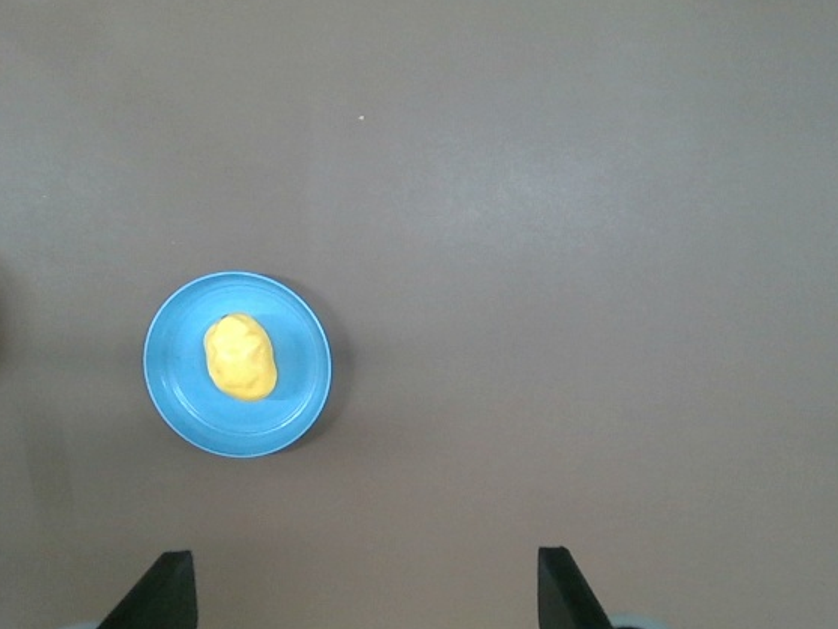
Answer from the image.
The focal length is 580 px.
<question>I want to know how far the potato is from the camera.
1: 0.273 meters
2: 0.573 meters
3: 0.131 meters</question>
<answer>2</answer>
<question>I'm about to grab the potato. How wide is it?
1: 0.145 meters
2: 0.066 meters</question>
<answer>2</answer>
